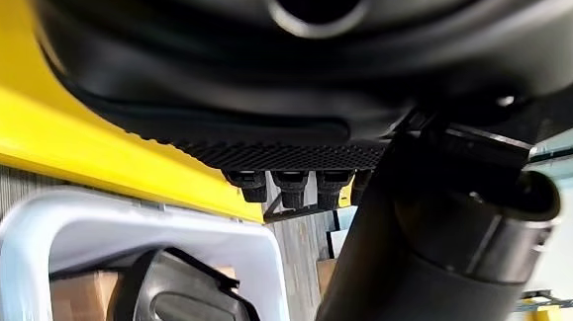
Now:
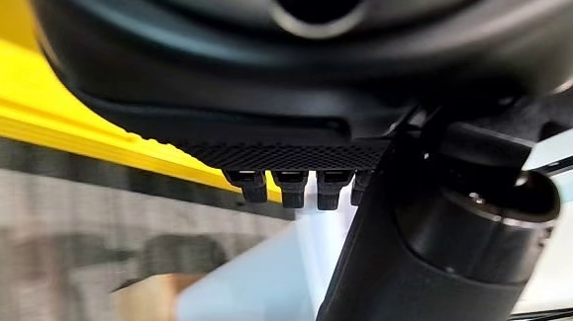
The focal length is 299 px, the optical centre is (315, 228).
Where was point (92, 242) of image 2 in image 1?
out of view
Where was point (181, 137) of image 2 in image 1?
on the gripper
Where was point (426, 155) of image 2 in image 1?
on the gripper
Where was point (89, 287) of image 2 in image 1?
out of view
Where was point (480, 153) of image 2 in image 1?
on the gripper
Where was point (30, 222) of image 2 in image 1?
out of view
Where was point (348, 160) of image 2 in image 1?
on the gripper
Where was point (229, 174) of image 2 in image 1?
on the gripper
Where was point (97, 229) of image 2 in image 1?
out of view
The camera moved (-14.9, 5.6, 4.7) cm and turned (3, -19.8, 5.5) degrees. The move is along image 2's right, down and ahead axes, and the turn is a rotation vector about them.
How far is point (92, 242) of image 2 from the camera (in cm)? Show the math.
Match in image 1: out of view, so can't triangulate
Depth ≈ 47.1 cm
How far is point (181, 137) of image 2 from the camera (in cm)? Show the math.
Match in image 1: it moves with the camera, so can't triangulate
Depth ≈ 6.6 cm
